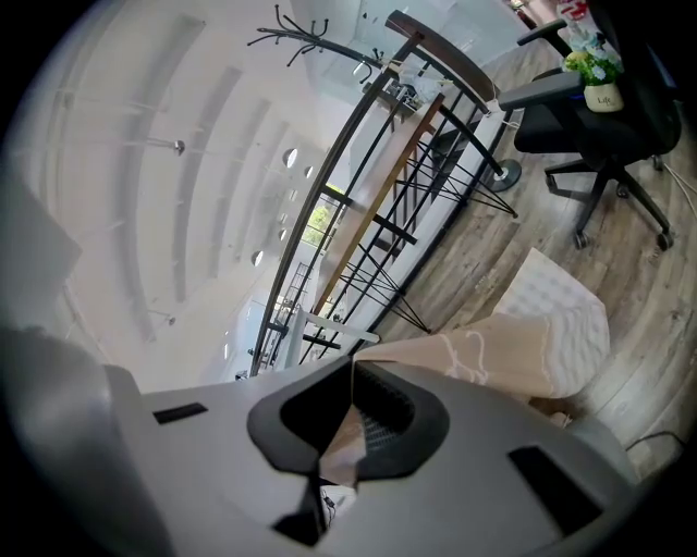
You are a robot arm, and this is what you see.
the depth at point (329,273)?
approximately 0.68 meters
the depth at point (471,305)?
approximately 0.78 meters
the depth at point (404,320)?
approximately 1.23 meters
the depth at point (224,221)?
approximately 3.83 meters
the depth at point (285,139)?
approximately 3.90 meters
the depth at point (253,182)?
approximately 4.03 meters
